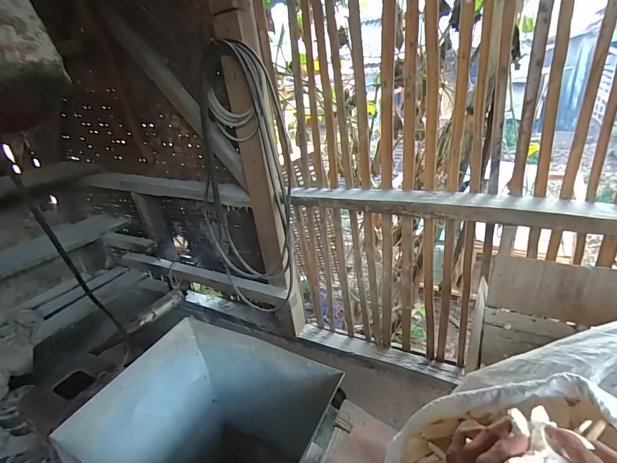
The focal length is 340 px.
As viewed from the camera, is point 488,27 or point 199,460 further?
point 488,27

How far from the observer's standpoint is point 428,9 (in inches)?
30.95

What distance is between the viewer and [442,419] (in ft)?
1.628

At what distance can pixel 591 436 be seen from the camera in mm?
356

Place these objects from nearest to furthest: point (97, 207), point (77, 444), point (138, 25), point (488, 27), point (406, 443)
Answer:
point (77, 444) < point (406, 443) < point (488, 27) < point (138, 25) < point (97, 207)

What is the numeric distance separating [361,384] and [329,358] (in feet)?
0.502

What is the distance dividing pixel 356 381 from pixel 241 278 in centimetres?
60.0

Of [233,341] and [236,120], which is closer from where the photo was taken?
[233,341]

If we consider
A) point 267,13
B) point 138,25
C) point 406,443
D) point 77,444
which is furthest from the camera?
point 267,13

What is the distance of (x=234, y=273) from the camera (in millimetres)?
1277

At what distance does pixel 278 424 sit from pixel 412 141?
754 mm

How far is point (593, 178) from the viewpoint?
775 mm

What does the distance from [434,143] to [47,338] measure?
188.3 cm

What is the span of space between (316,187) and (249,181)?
0.225 meters

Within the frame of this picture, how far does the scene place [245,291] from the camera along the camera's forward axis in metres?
1.326

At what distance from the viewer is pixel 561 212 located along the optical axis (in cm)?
76.5

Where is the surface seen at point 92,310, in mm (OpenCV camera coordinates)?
(-1096, 402, 1721)

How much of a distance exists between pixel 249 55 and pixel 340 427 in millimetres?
903

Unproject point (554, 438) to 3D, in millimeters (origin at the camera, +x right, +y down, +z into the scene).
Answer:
(239, 201, 329)

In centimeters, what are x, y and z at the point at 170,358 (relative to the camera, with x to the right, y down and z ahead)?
(-21.4, 19.7, 52.4)

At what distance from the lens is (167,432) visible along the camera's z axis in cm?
49.9

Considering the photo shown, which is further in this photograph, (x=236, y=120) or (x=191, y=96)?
(x=191, y=96)

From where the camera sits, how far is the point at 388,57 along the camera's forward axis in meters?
0.865
